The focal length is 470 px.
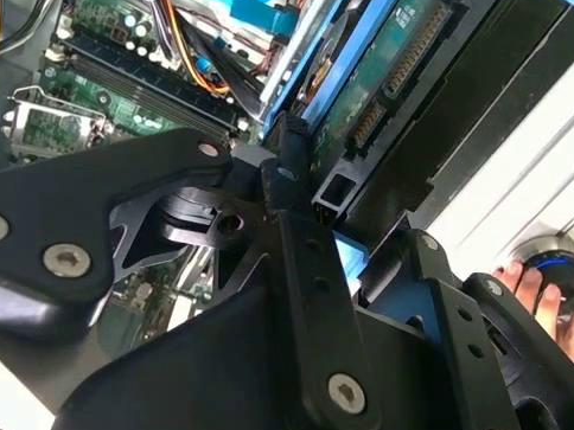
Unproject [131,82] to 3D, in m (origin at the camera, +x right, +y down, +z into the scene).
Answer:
(-0.115, -0.098, 0.344)

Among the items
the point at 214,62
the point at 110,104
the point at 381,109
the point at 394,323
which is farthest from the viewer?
the point at 110,104

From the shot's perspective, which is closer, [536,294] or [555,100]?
[555,100]

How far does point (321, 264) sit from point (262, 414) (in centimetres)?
2.9

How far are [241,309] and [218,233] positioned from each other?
0.032m

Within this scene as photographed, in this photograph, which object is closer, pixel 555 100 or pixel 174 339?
pixel 174 339

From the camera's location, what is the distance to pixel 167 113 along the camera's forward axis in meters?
0.368

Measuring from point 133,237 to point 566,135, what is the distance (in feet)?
1.353

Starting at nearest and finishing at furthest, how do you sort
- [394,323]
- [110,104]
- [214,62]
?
[394,323] → [214,62] → [110,104]

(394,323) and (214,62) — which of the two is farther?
(214,62)

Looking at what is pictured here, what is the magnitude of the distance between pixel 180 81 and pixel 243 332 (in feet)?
1.011

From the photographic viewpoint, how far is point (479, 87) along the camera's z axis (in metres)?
0.111

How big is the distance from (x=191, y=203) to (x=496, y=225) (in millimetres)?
414

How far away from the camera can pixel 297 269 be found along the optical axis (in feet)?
0.268

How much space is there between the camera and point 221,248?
108mm

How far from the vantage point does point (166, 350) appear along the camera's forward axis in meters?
0.066

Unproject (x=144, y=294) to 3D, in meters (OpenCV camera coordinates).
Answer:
(-0.137, 0.076, 0.459)

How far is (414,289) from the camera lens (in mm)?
106

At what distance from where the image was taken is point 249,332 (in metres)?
0.075

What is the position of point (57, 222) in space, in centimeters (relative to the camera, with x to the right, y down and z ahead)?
(-3.5, 0.1, 7.2)

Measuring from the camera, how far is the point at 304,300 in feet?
0.248

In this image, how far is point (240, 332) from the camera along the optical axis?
7.4 centimetres

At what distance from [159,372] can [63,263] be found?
0.068ft
